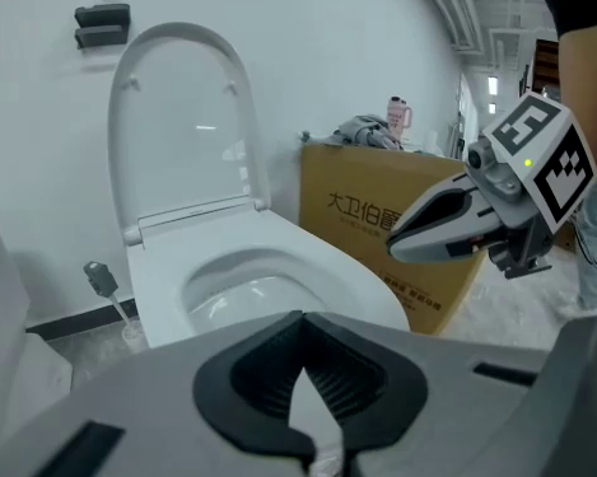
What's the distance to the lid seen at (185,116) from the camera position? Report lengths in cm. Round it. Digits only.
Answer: 38
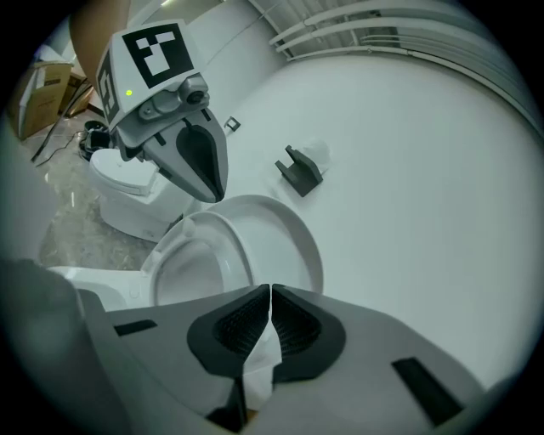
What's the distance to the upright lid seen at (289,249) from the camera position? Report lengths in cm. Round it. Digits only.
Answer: 22
